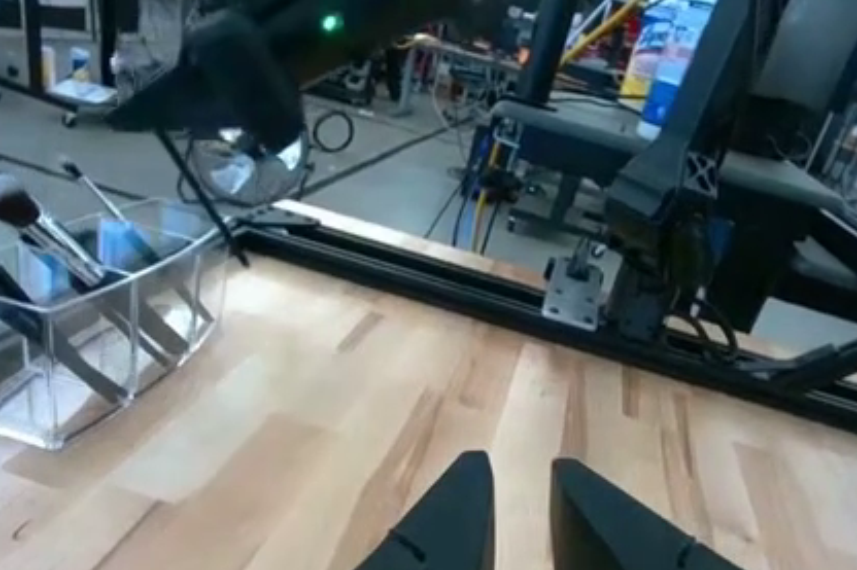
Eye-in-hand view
Is the makeup brush @ 3,200 on the left or right of the gripper as seen in the photo? left
Should the hand be moved left or right to match up with the thin dark brush handle @ 25,324? left
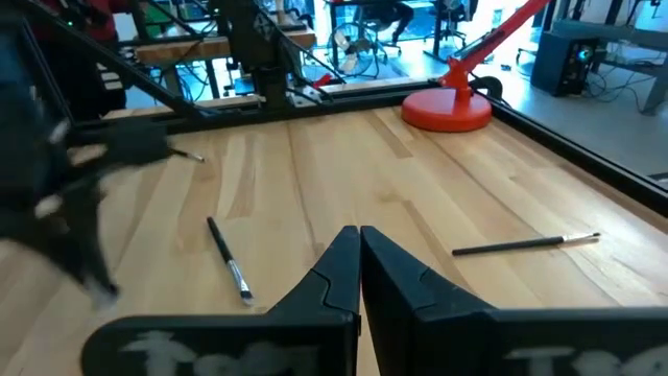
Is the thin dark brush handle @ 553,240 on the left or right of the gripper as seen in the photo? right
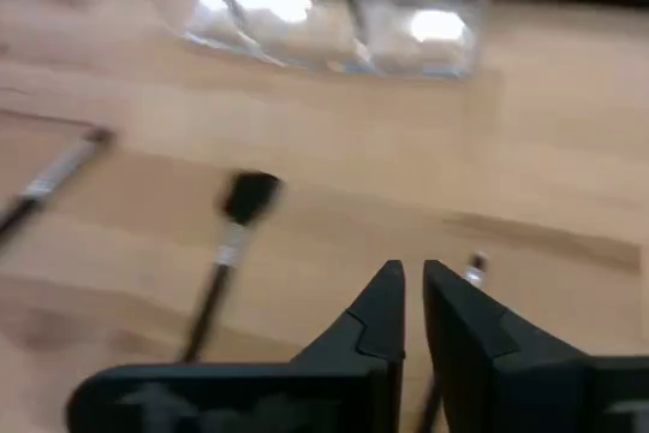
Is the makeup brush @ 249,199 on the left or right of the gripper as seen in the photo? left
